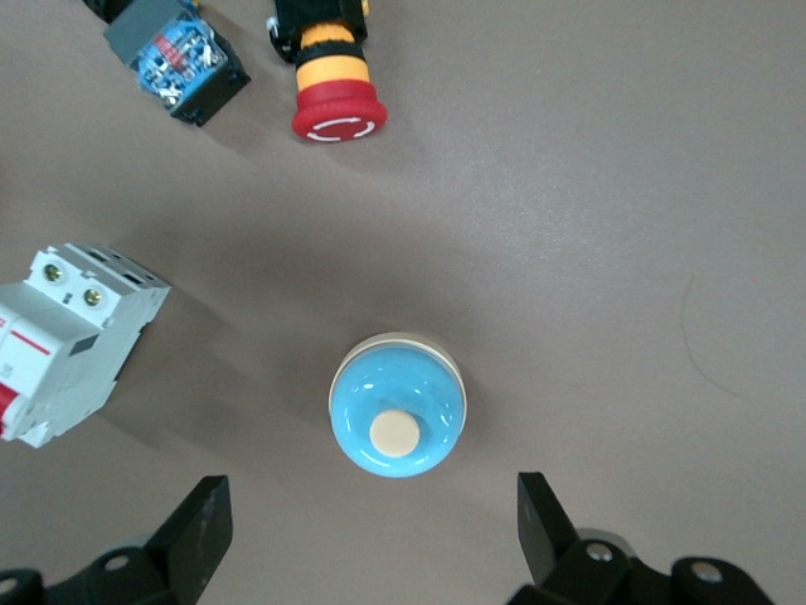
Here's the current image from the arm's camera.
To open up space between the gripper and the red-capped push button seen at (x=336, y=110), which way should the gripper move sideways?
right
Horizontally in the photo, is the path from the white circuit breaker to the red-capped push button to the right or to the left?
right
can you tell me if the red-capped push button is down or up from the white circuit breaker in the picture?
up
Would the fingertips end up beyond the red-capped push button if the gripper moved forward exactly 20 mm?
no
